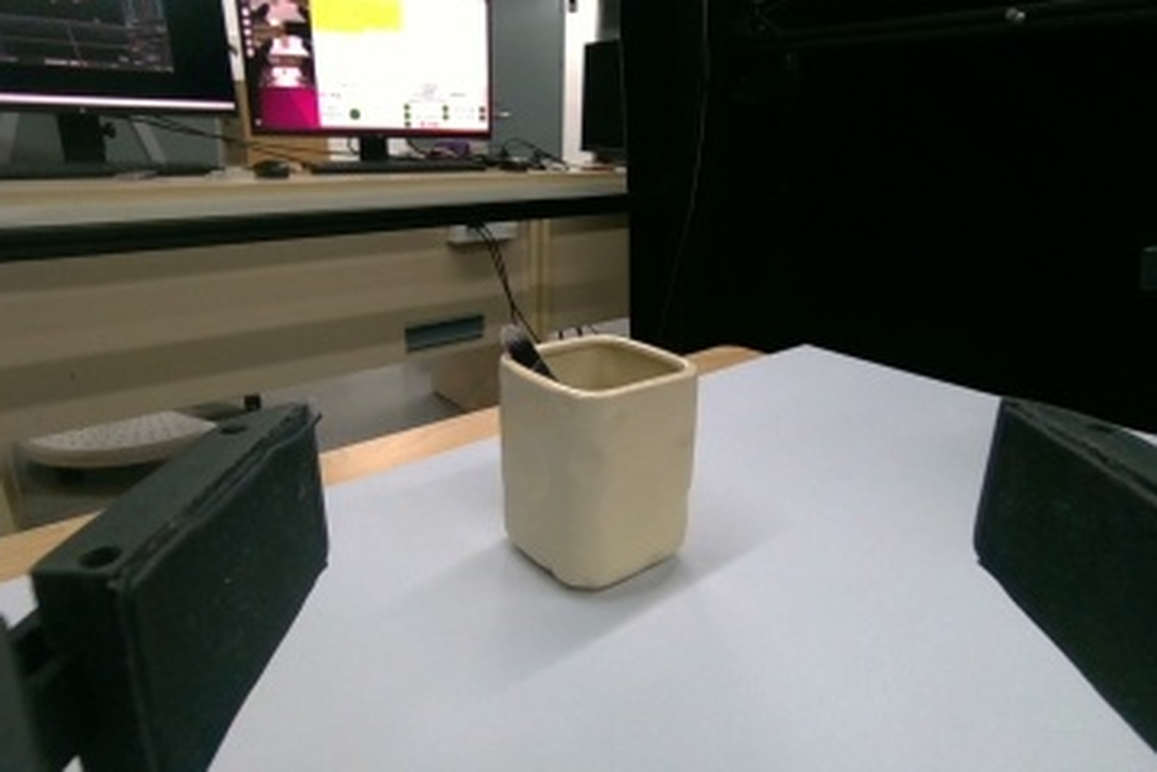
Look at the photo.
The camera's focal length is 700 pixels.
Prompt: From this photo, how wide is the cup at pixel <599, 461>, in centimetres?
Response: Approximately 9.5 centimetres.

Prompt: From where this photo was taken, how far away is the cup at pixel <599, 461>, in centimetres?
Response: Roughly 31.4 centimetres from the viewpoint.

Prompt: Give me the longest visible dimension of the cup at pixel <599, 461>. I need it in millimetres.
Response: About 136 millimetres, I think.

